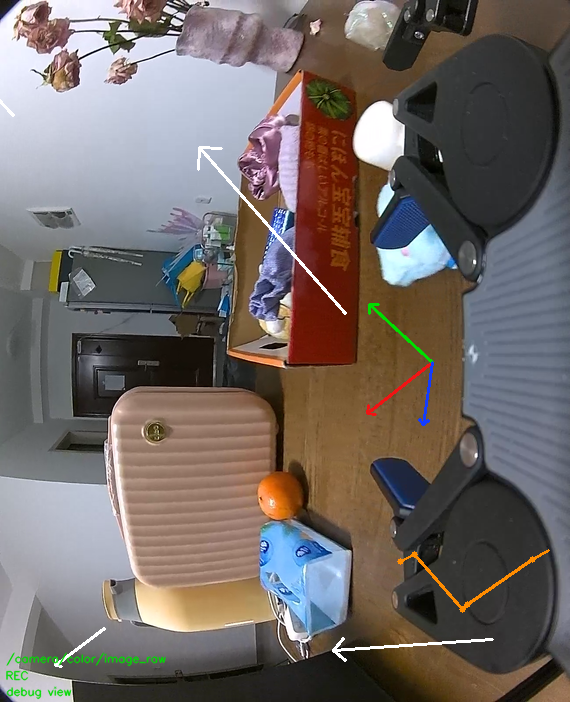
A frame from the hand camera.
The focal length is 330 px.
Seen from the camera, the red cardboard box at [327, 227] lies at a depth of 0.283 m.
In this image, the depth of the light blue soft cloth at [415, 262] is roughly 0.193 m.
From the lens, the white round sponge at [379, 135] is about 0.217 m away.
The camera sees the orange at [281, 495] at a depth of 0.376 m.
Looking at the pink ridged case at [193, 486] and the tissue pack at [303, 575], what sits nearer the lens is the tissue pack.
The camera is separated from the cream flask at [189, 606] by 0.403 m.
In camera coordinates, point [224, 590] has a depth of 0.441 m.
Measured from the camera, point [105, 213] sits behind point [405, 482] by 1.678 m.
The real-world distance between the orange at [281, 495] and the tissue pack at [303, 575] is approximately 0.119 m.
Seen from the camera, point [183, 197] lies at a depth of 1.683 m.
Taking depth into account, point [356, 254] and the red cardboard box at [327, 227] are 0.040 m apart.
